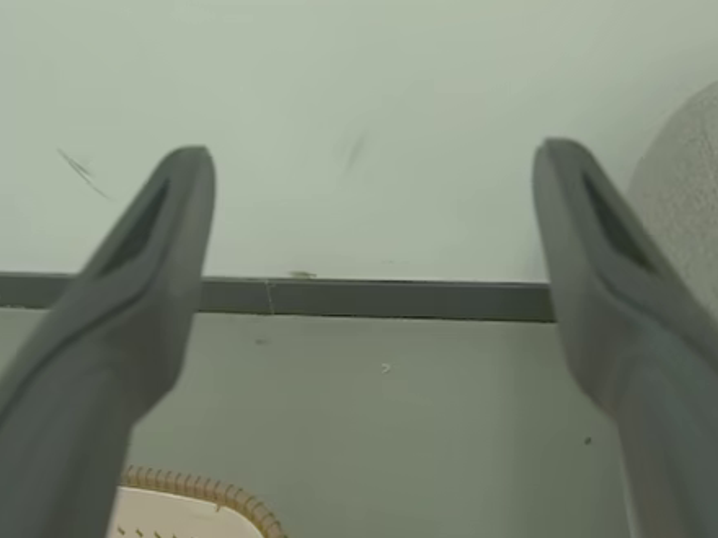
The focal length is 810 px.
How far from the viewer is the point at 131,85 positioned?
54.6cm

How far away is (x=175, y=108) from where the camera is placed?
55.4cm

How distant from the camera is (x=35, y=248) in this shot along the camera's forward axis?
648mm

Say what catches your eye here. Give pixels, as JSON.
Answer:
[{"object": "basket", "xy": [199, 533]}]

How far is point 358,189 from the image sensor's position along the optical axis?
22.84 inches

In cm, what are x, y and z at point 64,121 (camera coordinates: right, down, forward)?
(-21.5, -10.8, 57.1)

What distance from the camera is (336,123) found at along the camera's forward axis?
0.546m

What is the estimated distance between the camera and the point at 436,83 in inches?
20.48

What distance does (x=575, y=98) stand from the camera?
51.6 centimetres

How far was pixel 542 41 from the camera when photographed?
494 mm

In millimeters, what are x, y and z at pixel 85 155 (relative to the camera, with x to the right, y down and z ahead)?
(-205, -85, 588)
